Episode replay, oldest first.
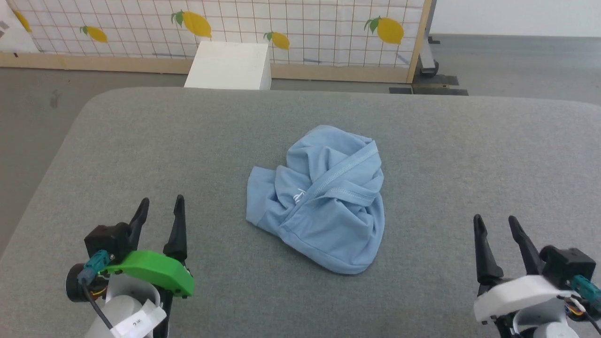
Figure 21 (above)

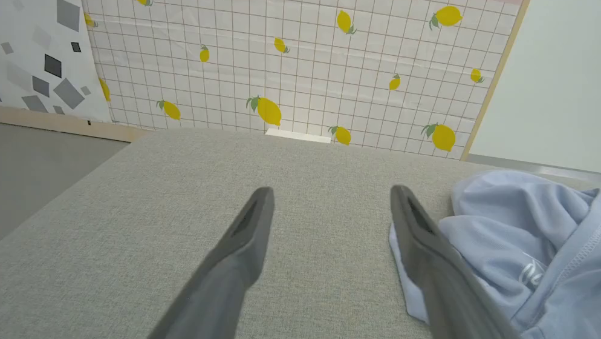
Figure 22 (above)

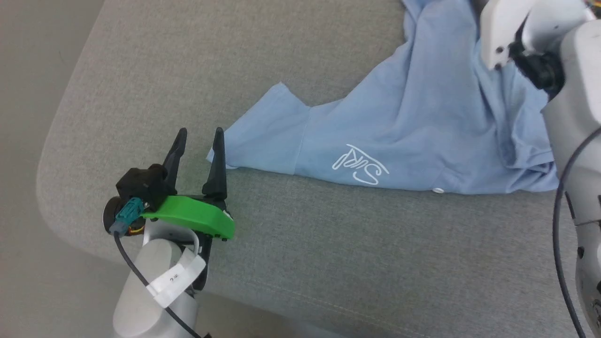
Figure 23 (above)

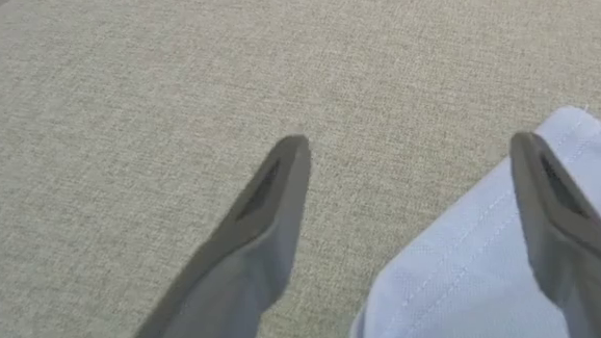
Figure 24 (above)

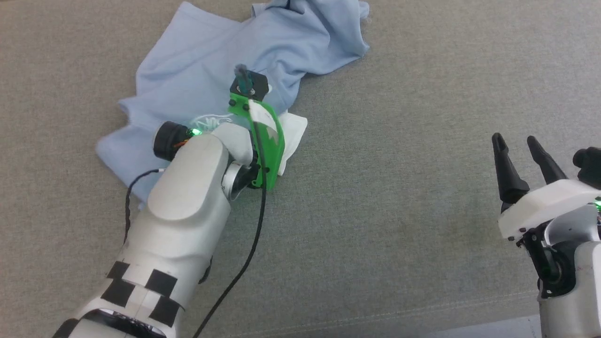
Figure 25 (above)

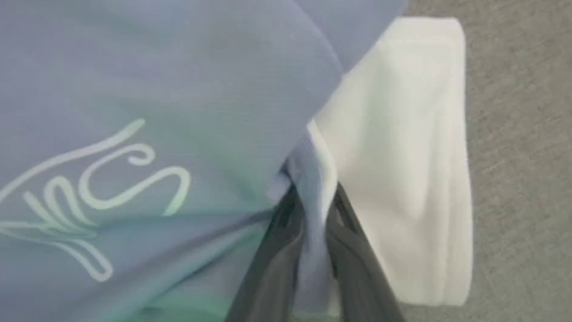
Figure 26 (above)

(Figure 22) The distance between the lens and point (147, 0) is 86.3 cm.
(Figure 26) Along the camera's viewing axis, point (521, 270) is 10.1 cm out.
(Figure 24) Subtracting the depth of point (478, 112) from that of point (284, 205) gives -11.3 cm.
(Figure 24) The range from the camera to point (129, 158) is 20.8 cm.
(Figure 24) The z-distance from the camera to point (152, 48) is 25.5 cm.
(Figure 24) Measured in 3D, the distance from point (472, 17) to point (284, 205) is 20.7 cm.
